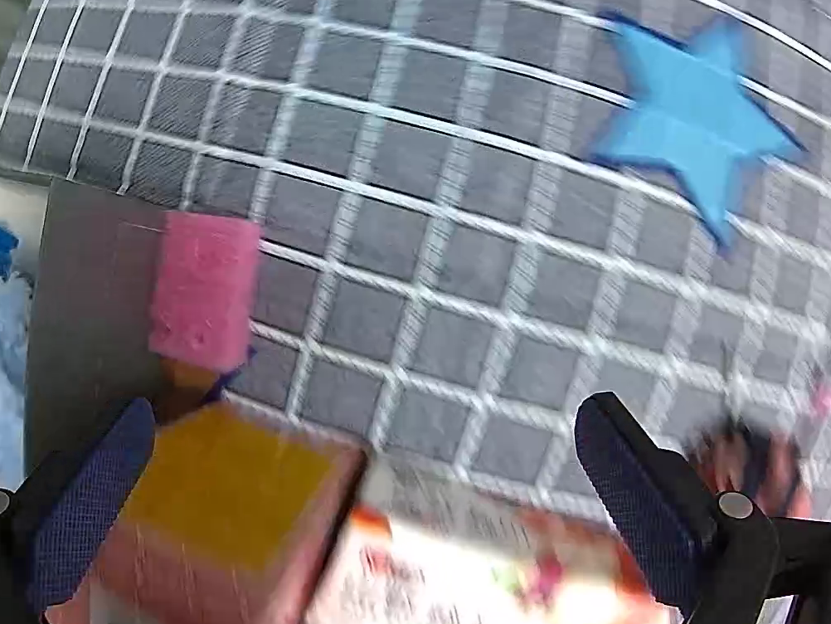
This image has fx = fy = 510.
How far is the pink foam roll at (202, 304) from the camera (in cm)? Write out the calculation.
Real size ≈ 7.0 cm
Opposite edges: (195, 365), (213, 216)
Size in pixels = √((213 - 195)² + (365 - 216)²) = 150 px
Depth = focal length · real size / size in pixels = 510 · 7.0 / 150 = 23.8 cm
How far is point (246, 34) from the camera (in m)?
0.25
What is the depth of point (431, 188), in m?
0.23
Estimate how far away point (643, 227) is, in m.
0.21
